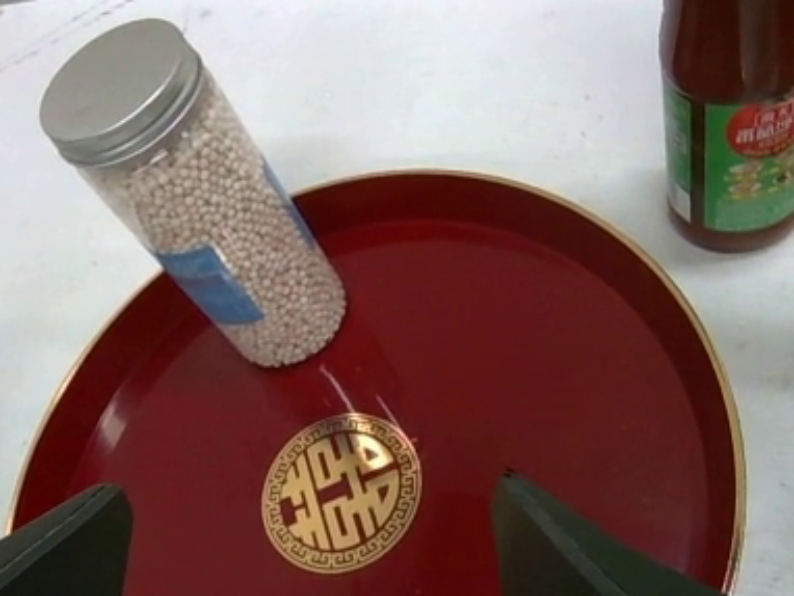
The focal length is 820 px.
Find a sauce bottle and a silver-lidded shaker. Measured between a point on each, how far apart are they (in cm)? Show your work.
Sauce bottle: pixel (751, 21), depth ≈ 24.0 cm
Silver-lidded shaker: pixel (136, 115), depth ≈ 25.8 cm
Gap across the image ≈ 18.8 cm
Depth gap = 25.8 - 24.0 = 1.8 cm
Distance = √(gap across the image² + depth gap²) = √(18.8² + 1.8²) = 18.9 cm
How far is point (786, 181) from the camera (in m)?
0.292
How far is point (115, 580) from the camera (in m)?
0.140
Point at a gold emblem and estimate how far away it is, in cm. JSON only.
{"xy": [343, 480], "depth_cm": 33.8}
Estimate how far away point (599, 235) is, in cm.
32.7
